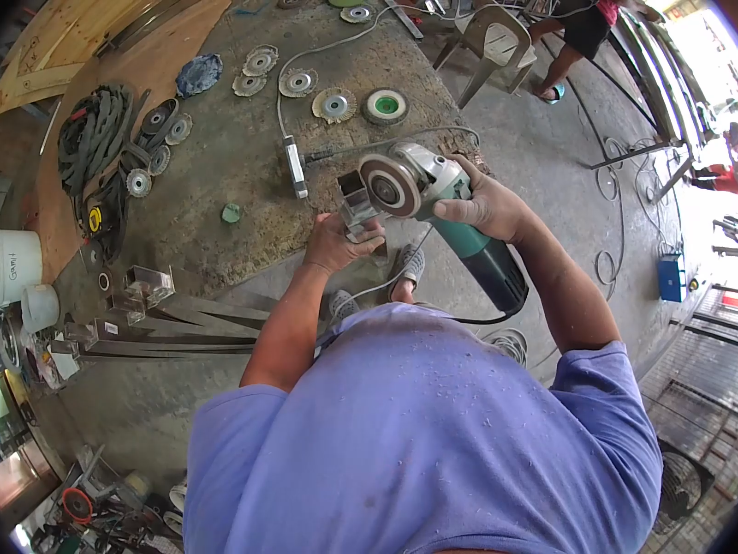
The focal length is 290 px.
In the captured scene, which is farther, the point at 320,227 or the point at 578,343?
the point at 320,227

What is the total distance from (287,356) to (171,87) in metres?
0.752

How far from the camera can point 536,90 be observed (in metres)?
1.287

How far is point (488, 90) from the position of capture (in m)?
1.293

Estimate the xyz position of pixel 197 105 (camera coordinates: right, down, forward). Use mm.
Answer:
(-418, -422, 506)

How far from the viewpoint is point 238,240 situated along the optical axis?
553 mm

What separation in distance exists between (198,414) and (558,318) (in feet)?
1.527

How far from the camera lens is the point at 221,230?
0.547 m

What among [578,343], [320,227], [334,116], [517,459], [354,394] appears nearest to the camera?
[517,459]

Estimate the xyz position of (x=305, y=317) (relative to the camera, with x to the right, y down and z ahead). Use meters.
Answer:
(-0.094, 0.059, 0.408)

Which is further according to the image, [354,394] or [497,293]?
[497,293]

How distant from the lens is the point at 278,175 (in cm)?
54.0

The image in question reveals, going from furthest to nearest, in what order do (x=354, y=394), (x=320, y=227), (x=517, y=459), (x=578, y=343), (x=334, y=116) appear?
1. (x=334, y=116)
2. (x=320, y=227)
3. (x=578, y=343)
4. (x=354, y=394)
5. (x=517, y=459)

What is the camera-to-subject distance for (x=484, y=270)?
33.7 cm

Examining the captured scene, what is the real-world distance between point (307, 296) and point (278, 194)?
246 millimetres

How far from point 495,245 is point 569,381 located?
19.6 centimetres

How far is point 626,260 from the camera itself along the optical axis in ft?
4.665

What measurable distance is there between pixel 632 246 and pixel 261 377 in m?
2.359

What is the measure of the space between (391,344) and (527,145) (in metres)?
1.570

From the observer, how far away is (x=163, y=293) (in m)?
0.350

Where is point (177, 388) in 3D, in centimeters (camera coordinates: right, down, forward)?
(-113.0, 65.5, 130.6)

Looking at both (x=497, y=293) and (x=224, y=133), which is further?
(x=224, y=133)

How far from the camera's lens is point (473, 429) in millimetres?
188
